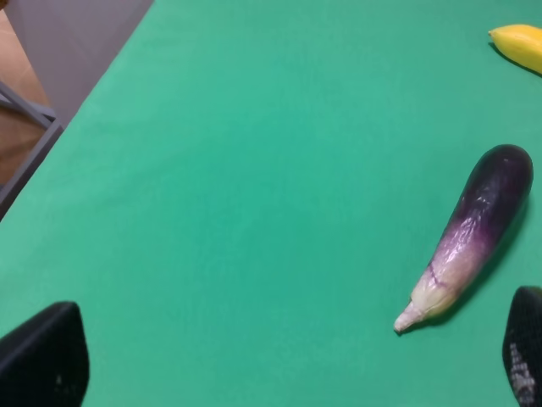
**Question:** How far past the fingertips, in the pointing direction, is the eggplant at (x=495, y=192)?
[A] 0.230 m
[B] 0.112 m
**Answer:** A

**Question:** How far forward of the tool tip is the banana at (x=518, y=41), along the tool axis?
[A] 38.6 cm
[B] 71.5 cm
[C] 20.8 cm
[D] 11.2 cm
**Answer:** A

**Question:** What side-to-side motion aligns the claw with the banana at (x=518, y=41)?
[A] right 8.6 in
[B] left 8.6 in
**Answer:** A

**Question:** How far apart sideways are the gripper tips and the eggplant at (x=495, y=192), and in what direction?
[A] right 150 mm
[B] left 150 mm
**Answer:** A

